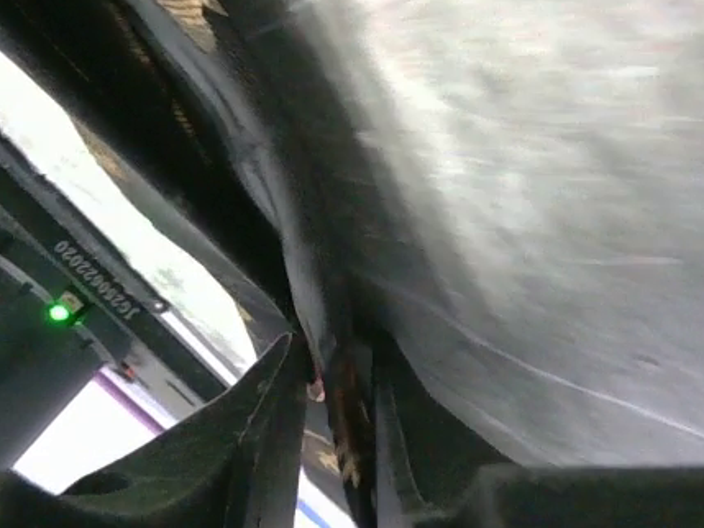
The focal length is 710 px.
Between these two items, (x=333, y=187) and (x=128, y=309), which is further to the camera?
(x=128, y=309)

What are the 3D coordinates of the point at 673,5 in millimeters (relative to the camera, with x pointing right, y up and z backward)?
(27, 22, -60)

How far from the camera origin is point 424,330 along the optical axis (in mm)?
135

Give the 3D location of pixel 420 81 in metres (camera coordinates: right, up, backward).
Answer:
(0.008, 0.022, -0.085)

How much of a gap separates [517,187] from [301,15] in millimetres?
34

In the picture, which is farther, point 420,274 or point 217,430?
point 420,274

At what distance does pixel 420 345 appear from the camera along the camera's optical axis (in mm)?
140

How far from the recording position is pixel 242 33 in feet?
0.320

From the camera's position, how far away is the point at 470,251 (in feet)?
0.347

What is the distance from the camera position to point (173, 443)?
8.8cm

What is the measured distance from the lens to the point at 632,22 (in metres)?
0.063

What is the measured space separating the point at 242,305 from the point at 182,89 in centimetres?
5.7

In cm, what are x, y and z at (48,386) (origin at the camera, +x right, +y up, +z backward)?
(-9.6, -3.9, -22.7)

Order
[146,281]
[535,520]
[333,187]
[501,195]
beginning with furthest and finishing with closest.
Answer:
1. [146,281]
2. [333,187]
3. [501,195]
4. [535,520]

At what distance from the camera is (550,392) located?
0.410 ft

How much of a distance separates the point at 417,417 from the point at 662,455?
49mm

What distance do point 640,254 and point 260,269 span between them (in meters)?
0.075

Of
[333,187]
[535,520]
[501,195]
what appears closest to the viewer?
[535,520]

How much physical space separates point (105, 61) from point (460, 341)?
0.078 m

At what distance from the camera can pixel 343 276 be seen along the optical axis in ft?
0.439

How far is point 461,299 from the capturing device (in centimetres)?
11.8

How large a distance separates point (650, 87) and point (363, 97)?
3.8 centimetres

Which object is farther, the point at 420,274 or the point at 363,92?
the point at 420,274
